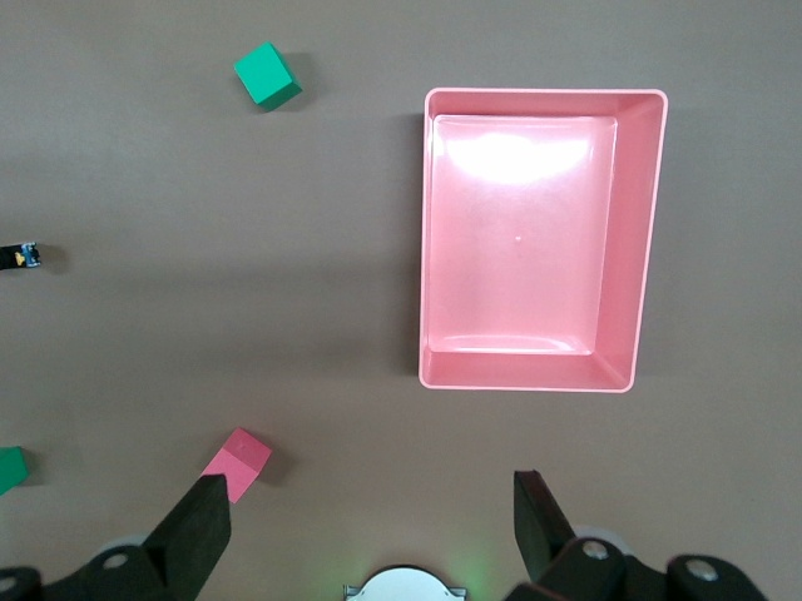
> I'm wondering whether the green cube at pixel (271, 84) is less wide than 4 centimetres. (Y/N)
N
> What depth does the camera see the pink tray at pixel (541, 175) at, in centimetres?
approximately 59.3 centimetres
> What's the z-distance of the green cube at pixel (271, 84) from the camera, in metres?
approximately 0.536 metres
